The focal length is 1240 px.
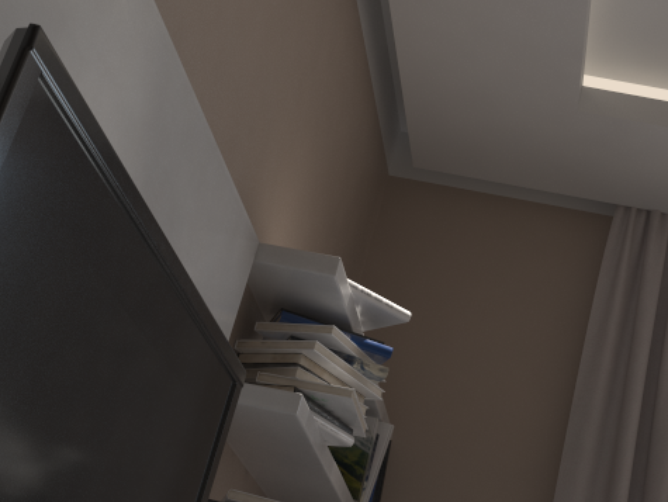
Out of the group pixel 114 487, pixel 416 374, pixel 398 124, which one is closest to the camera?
pixel 114 487

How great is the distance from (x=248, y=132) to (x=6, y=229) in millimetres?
1385

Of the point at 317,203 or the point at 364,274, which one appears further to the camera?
the point at 364,274

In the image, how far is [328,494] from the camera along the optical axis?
10.8ft

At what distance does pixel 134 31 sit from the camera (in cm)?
201

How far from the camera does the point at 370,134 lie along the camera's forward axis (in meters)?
3.99

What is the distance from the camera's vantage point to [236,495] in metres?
2.72

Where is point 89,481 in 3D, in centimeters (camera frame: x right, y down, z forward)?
(-33, 32, 177)

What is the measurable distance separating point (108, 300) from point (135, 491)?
1.22 ft

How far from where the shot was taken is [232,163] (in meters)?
2.72

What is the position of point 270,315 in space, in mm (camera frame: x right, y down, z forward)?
(-151, 161, 3131)

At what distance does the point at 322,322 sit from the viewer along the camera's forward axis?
302cm

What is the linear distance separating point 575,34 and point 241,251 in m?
1.21

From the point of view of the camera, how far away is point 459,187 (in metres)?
4.35

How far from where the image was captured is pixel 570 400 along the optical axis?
13.0 ft

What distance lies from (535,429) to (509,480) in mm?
187

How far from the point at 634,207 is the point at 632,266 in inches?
8.4

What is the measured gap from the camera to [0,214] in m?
1.41

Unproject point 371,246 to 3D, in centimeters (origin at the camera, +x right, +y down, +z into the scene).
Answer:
(13, -1, 429)

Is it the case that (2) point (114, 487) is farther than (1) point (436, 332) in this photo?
No

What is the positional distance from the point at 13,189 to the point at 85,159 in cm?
17

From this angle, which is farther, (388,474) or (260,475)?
(388,474)

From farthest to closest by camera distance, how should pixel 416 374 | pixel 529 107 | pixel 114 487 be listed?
1. pixel 416 374
2. pixel 529 107
3. pixel 114 487
